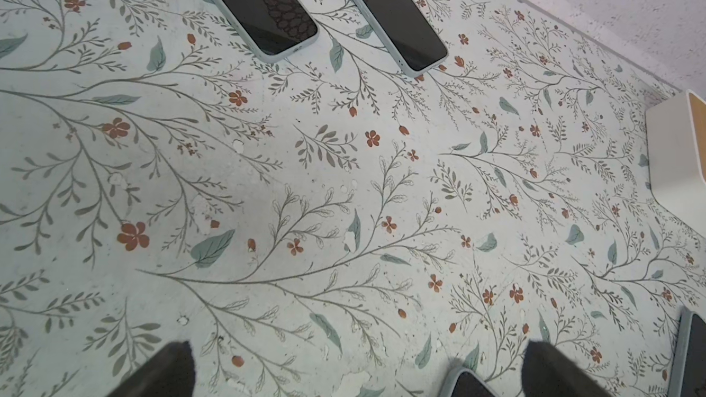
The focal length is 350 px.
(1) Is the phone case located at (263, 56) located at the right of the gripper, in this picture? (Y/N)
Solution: N
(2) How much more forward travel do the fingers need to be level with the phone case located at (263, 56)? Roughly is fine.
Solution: 27 cm
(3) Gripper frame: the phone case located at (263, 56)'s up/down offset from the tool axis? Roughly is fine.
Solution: up 2 cm
